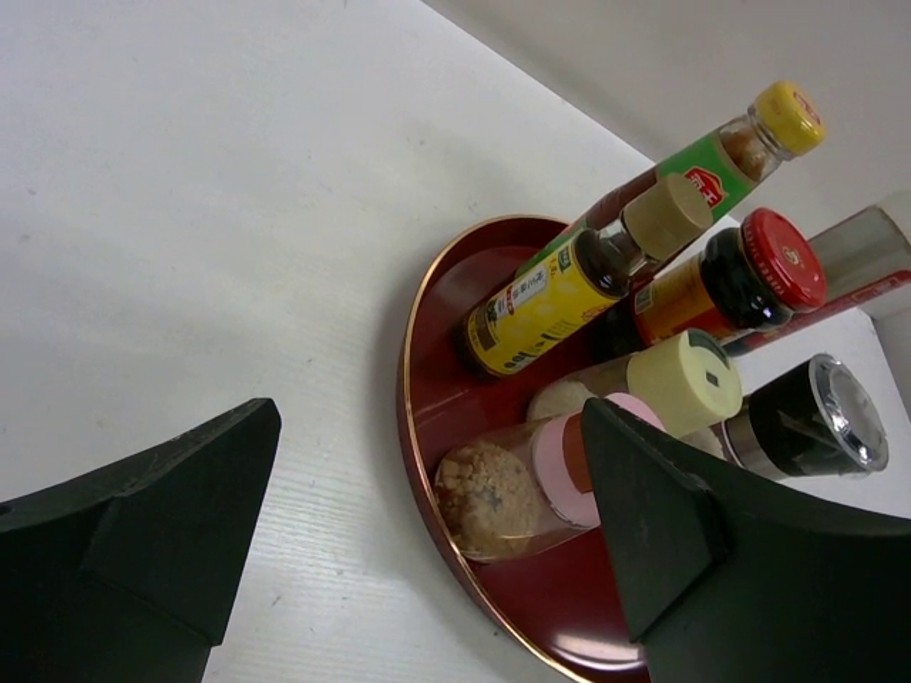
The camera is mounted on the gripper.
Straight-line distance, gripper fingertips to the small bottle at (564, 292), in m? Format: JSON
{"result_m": 0.135}
